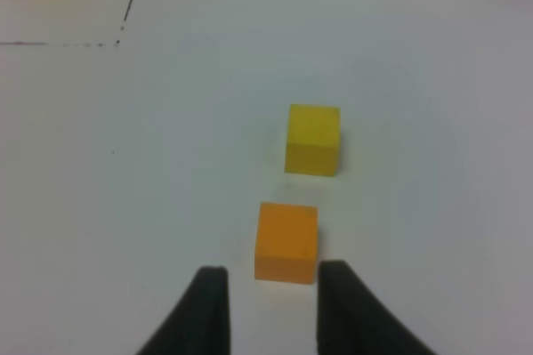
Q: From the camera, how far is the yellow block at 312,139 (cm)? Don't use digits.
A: forty-one centimetres
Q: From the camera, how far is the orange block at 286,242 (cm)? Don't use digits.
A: thirty-six centimetres
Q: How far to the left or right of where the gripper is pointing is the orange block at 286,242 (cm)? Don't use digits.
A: three centimetres to the right
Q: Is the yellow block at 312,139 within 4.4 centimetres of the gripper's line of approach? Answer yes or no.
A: no
